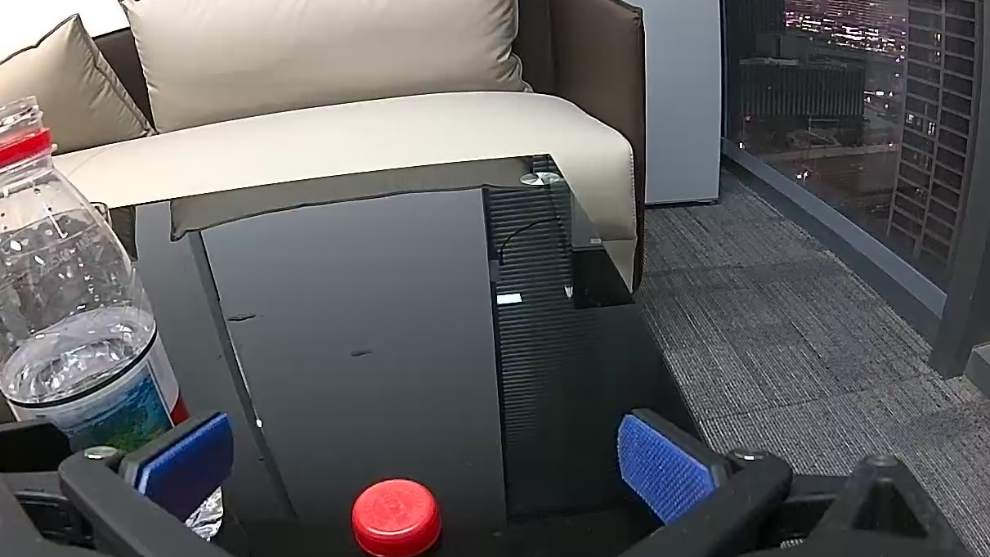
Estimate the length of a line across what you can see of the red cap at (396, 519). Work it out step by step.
Real size ≈ 3.3 cm
Edges: (351, 519), (440, 519)
Size in pixels = 440 - 351 = 89 px
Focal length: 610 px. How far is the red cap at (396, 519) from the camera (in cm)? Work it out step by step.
Depth = focal length · real size / size in pixels = 610 · 3.3 / 89 = 22.6 cm
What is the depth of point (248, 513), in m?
0.243
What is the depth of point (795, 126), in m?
1.381
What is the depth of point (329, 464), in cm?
26.7
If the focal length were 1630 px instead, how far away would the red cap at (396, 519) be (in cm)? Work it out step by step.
Depth = focal length · real size / size in pixels = 1630 · 3.3 / 89 = 60.4 cm
